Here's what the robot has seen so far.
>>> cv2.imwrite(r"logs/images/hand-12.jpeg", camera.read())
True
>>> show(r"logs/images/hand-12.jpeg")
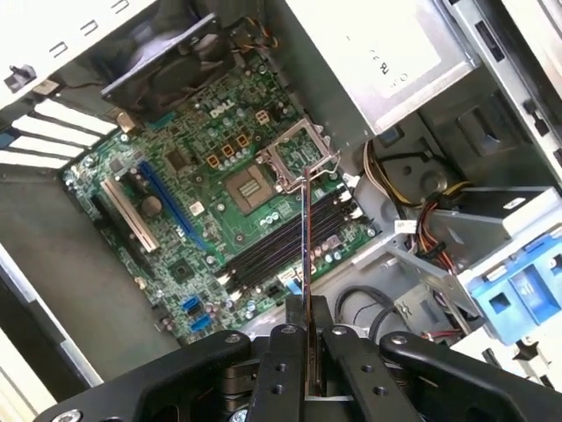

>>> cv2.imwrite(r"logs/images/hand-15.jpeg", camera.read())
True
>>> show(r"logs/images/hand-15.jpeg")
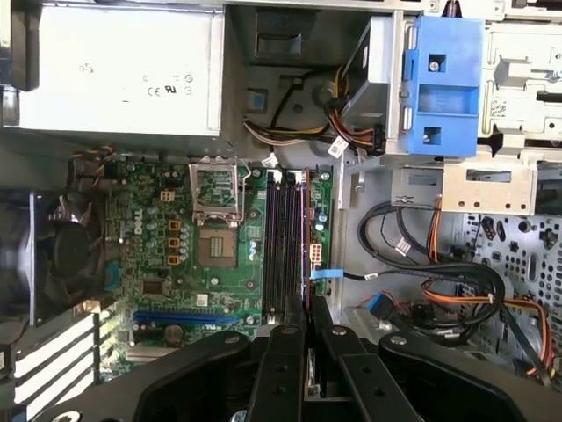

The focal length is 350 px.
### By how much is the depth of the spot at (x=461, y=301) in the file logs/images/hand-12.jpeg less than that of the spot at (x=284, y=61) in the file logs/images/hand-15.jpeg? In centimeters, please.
10.8

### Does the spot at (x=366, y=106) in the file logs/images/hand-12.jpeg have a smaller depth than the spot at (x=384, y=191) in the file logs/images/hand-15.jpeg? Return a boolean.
true

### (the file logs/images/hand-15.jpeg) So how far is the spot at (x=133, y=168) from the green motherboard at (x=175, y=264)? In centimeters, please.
10.9

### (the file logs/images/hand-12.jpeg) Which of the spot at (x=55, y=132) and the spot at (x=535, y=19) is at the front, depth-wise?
spot at (x=535, y=19)

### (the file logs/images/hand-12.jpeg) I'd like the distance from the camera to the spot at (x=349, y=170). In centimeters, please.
37.2

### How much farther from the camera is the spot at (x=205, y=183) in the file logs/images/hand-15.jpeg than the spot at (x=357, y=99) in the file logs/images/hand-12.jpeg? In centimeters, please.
14.4

